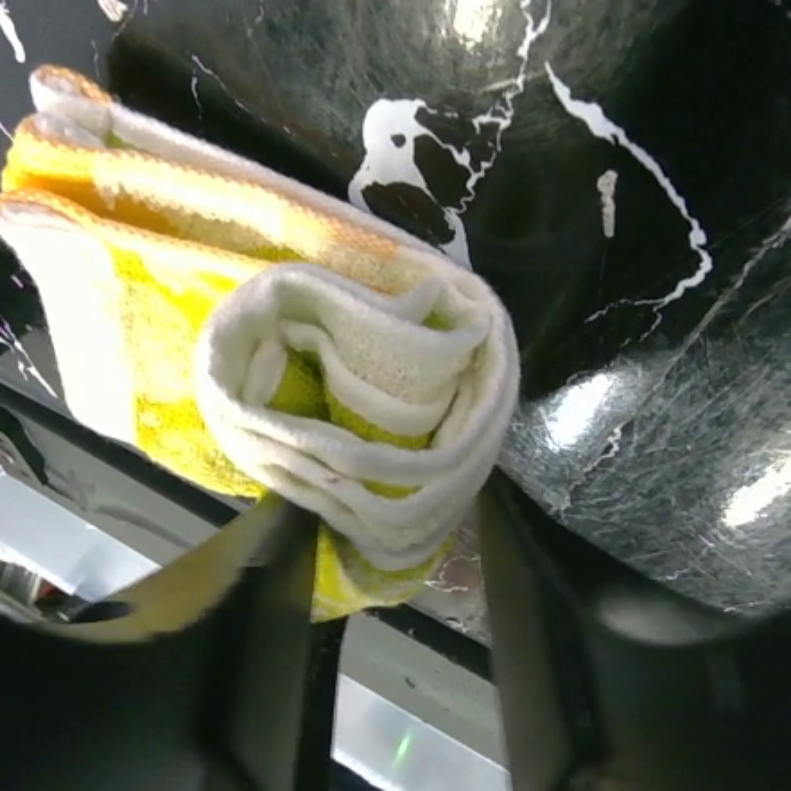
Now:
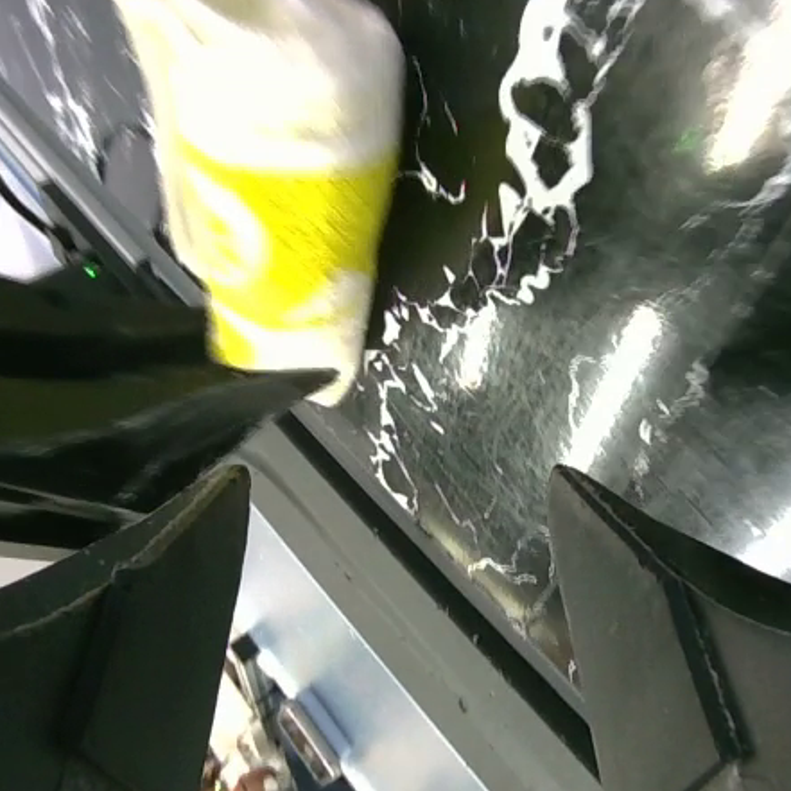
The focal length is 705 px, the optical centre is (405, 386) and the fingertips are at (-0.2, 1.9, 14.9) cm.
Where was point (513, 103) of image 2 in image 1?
[367, 204]
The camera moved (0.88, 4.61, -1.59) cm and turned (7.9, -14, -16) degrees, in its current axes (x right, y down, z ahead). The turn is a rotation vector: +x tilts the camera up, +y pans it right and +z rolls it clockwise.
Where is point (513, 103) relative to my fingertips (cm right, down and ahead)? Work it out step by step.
In image 1: (367, 204)
Lens distortion: small
Without the rotation = (367, 204) rotated by (-7.9, 14, 16) degrees = (576, 321)
Shift in y = 321 - 103 = 218 px
Pixels from centre = 321 - 386 = -65 px
Depth = (focal length · move down - pixels from centre · move ahead) / shift = (705 · 4.61 - (-65) · (-1.59)) / 218 = (3250.05 - 103.35) / 218 = 3146.7 / 218 = 14.4 cm
Right of the camera = (x - centre x) · depth / focal length = (513 - 405) · 14.4 / 705 = 2.2 cm
Down from the camera = (y - centre y) · depth / focal length = (103 - 386) · 14.4 / 705 = -5.8 cm
Offset = (right, down, depth) - fingertips = (2.2, -5.8, 14.4) - (-0.2, 1.9, 14.9) = (2.4, -7.7, -0.5) cm
Would closing now pinch that exact spot? no
